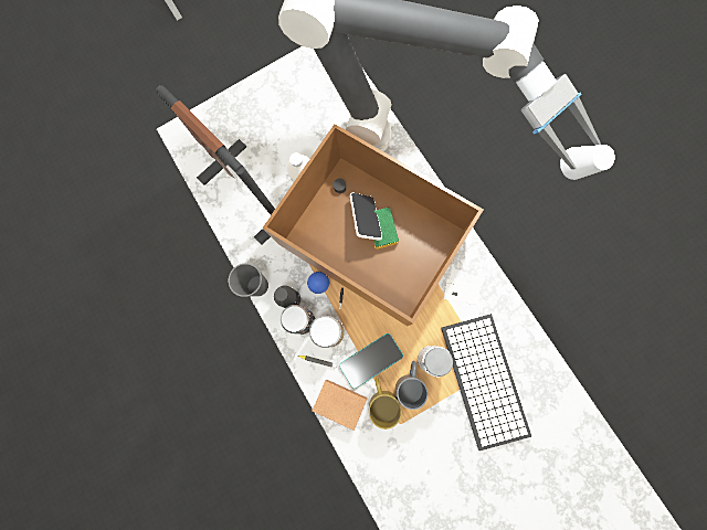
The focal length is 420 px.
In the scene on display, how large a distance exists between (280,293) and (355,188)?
1.184ft

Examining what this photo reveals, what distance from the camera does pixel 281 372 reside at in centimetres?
193.6

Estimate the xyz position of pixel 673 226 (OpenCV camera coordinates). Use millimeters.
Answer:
(1483, -177, 1966)

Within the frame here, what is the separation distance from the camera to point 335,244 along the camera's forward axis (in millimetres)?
1120

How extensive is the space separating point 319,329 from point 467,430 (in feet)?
1.432

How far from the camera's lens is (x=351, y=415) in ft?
3.303

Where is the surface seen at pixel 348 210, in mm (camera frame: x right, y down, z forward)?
(-13, -146, 1135)

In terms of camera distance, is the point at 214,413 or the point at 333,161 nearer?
the point at 333,161

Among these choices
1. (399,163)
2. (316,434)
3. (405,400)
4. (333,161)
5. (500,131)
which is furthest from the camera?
(500,131)

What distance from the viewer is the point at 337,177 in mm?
1153

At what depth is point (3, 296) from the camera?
2065 mm

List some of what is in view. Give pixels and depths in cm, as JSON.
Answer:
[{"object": "can", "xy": [326, 331], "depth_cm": 97.5}, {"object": "mug", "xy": [384, 409], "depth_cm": 103.9}, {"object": "cup", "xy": [248, 281], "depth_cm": 110.5}, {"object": "ball", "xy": [318, 283], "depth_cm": 105.0}]

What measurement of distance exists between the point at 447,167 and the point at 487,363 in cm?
126.9

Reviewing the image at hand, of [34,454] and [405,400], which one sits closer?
[405,400]

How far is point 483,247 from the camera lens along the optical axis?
1.102 m

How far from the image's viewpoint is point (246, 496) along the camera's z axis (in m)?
1.849

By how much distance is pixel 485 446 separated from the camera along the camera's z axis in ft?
3.292

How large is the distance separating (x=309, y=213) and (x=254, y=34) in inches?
63.46
